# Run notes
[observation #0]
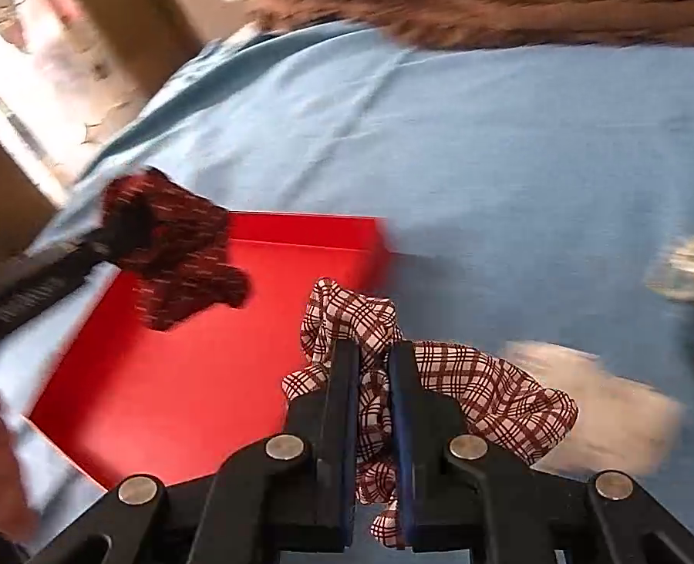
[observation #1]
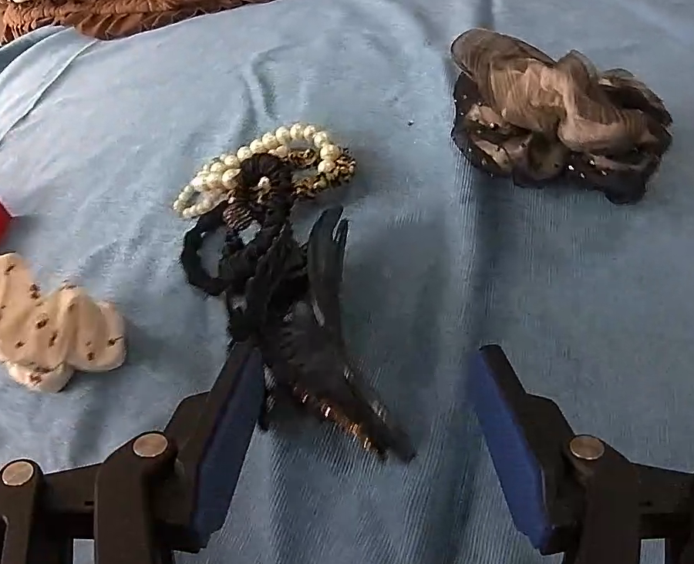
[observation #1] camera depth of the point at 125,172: 28.8 centimeters
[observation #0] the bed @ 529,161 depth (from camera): 33.1 centimeters
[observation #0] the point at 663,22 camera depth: 33.1 centimeters
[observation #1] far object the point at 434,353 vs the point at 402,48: the point at 402,48
